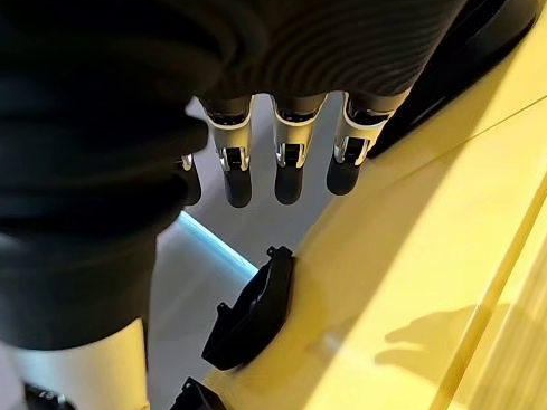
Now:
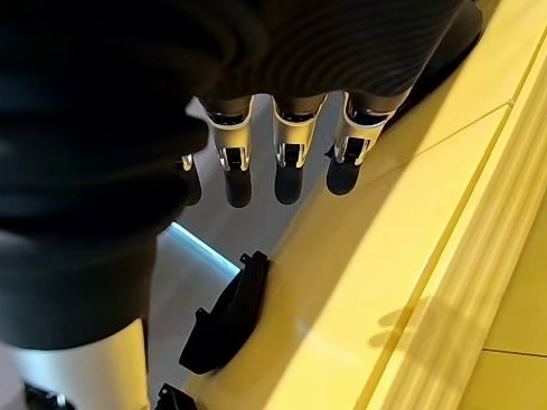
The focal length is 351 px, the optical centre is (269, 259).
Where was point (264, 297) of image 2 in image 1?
[291, 294]
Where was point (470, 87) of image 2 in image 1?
[534, 64]
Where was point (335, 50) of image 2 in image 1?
on the gripper
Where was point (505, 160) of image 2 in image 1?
out of view
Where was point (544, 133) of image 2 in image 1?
out of view
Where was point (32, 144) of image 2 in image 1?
on the gripper
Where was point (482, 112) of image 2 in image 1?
out of view
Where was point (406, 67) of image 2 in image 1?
on the gripper
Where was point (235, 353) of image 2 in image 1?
[260, 351]
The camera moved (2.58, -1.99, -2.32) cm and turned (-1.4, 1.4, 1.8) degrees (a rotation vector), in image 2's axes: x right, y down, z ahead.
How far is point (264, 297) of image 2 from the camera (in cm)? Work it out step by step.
Same point in image 1: (291, 294)
Lens distortion: small
Without the rotation = (291, 294) rotated by (1.4, -1.4, -1.8) degrees = (283, 285)
Shift in x = 283 - 264 = 19 px
Pixels from centre = 283 - 269 = 14 px
Depth = (focal length * move right - pixels from centre * move ahead) / shift = (351 * 2.58 - 14 * (-2.32)) / 19 = (905.58 - (-32.48)) / 19 = 938.06 / 19 = 49.4 cm
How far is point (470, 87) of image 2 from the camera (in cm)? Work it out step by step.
Same point in image 1: (534, 64)
Lens distortion: small
Without the rotation = (534, 64) rotated by (1.4, -1.4, -1.8) degrees = (518, 48)
Shift in x = 518 - 470 = 48 px
Pixels from centre = 518 - 269 = 249 px
Depth = (focal length * move right - pixels from centre * move ahead) / shift = (351 * 2.58 - 249 * (-2.32)) / 48 = (905.58 - (-577.68)) / 48 = 1483.26 / 48 = 30.9 cm
